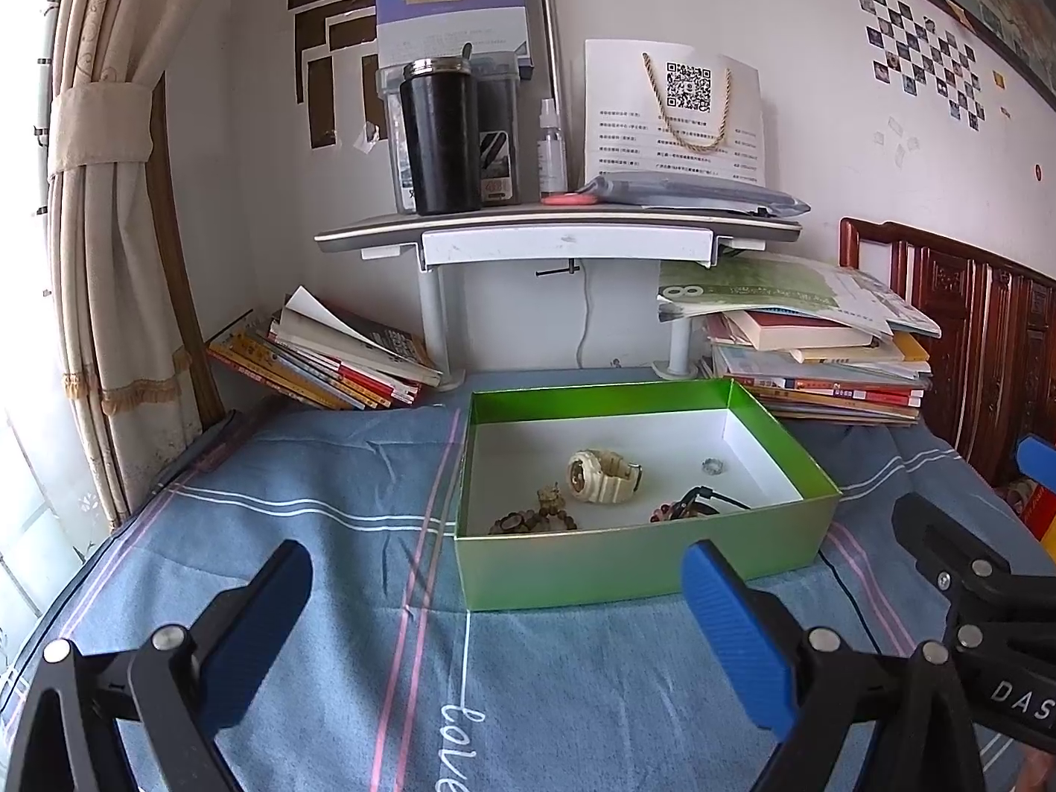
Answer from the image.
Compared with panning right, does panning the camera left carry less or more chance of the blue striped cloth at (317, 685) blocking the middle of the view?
More.
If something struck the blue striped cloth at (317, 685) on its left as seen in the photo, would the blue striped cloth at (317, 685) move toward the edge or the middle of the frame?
The middle.
